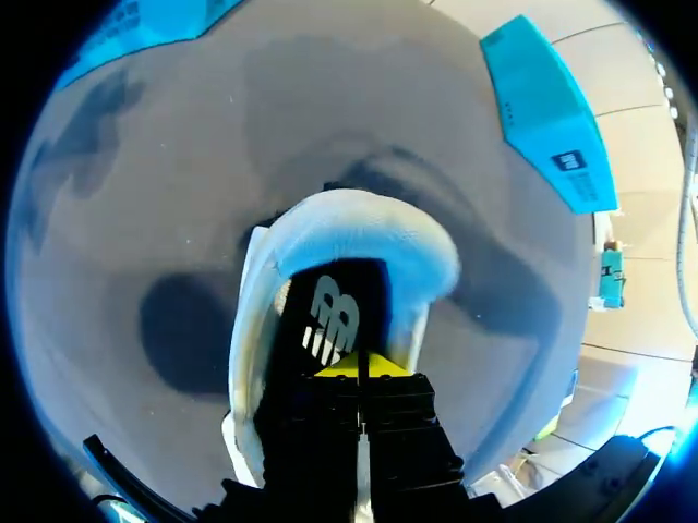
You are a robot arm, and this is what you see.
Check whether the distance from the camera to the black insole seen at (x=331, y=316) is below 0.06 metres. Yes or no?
no
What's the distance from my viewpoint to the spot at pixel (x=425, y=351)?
approx. 0.200 metres
